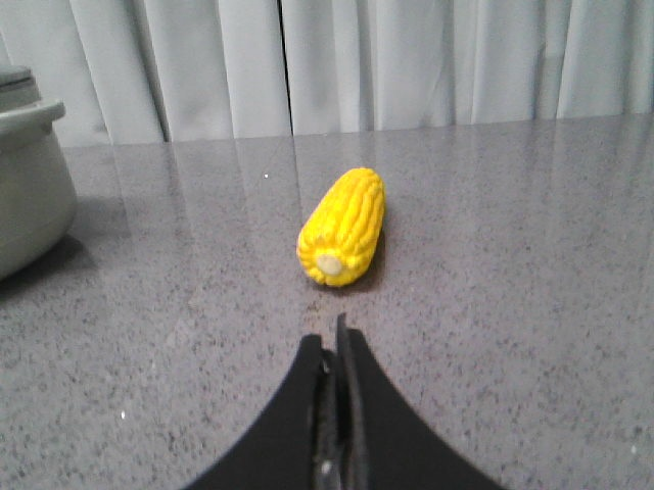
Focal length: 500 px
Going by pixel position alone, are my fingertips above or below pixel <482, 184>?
below
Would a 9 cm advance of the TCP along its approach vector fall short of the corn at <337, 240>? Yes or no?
yes
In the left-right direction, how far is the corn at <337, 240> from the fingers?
right: 0.4 cm
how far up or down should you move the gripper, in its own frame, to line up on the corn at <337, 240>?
down: 4.4 cm
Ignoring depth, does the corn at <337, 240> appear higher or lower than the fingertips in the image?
higher
